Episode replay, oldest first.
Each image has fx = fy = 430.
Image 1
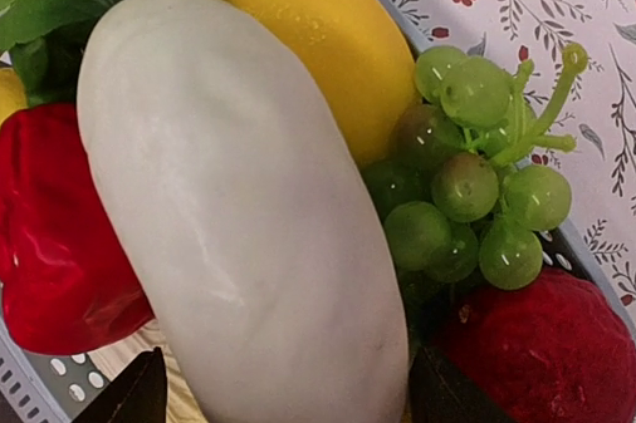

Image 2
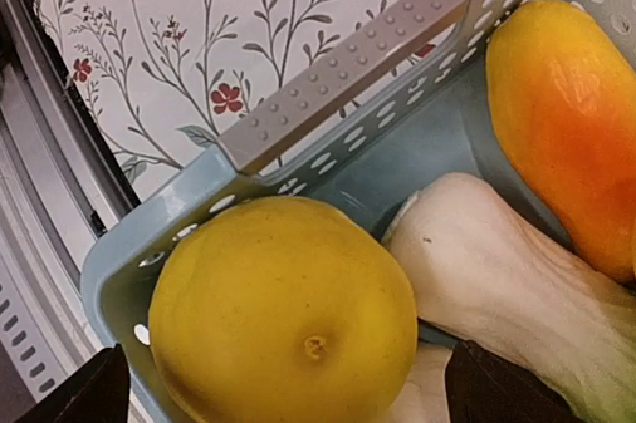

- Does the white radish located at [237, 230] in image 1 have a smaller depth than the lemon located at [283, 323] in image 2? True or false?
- True.
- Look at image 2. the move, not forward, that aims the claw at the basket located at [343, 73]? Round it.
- 1cm to the right, 6cm up.
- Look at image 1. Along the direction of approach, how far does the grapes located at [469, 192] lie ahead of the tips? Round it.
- 2cm.
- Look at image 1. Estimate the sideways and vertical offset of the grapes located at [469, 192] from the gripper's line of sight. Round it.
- 5cm to the right, 4cm up.
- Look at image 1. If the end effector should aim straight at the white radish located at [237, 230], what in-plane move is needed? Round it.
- 1cm to the left, 5cm up.
